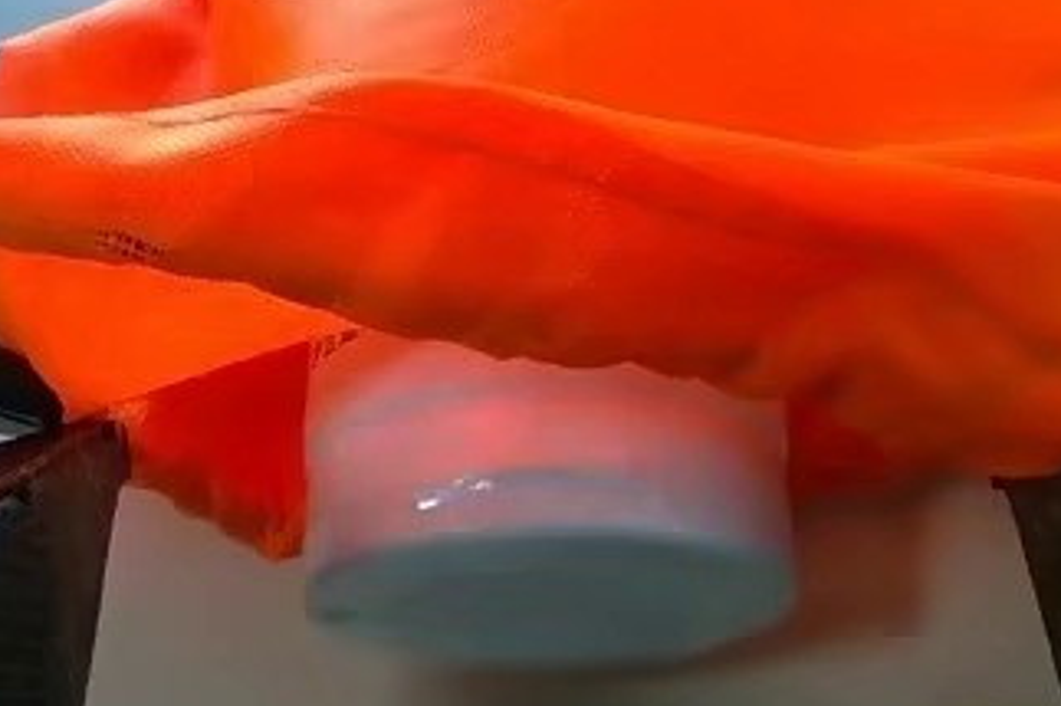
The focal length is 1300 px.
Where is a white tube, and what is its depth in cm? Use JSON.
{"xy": [546, 536], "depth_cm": 8.2}
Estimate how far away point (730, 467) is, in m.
0.086
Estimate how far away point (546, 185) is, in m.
0.068
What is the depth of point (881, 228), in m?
0.069
